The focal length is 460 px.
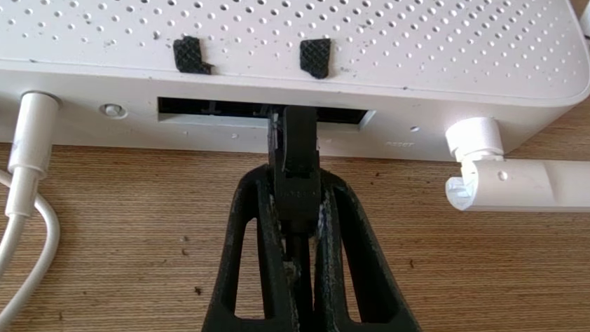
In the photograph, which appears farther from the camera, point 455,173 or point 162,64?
point 455,173

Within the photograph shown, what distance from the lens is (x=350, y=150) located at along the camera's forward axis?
0.452ft

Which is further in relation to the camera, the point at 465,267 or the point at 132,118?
the point at 465,267

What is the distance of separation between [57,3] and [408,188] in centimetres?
10.7

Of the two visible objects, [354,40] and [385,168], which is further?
[385,168]

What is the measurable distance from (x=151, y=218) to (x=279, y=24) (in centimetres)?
5.9

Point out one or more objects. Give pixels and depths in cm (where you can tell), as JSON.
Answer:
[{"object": "ethernet cable", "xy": [296, 155]}, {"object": "router", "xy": [224, 21], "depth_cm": 11.0}]

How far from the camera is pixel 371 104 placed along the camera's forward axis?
4.54 inches

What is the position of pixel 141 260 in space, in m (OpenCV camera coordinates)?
(-0.039, 0.024, 0.113)

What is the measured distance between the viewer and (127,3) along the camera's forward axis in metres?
0.11

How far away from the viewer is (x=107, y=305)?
0.11 m

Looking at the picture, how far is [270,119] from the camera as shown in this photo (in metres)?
0.12

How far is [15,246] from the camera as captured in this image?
0.10 metres

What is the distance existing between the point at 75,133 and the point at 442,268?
108 millimetres

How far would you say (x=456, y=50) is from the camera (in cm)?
12.1

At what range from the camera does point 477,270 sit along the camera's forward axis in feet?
0.45

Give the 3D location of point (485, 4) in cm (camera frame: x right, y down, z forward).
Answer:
(5.0, -4.3, 13.1)
